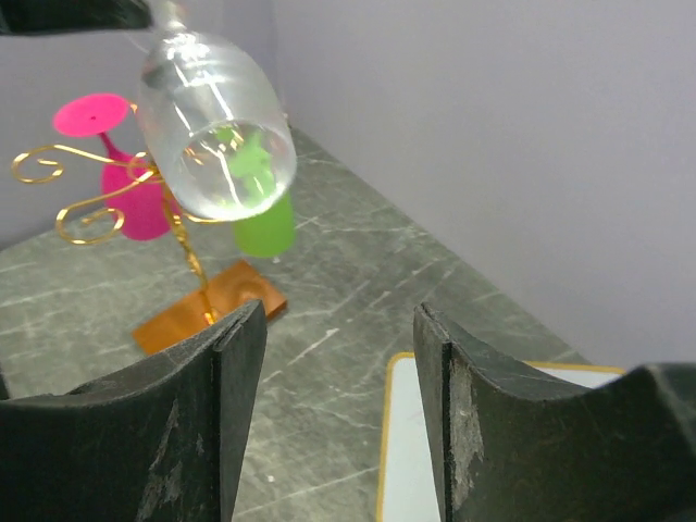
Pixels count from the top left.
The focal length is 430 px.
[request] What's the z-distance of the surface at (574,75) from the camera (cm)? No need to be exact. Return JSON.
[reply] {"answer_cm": 49}
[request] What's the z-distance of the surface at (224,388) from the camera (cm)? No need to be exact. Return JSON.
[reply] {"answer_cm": 10}
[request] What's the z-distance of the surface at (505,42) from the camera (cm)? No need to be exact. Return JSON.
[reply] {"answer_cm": 53}
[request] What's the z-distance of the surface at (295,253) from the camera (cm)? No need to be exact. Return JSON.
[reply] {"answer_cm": 79}
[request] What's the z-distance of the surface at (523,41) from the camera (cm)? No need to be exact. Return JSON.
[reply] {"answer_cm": 51}
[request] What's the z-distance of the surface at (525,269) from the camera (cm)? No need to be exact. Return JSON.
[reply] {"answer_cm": 69}
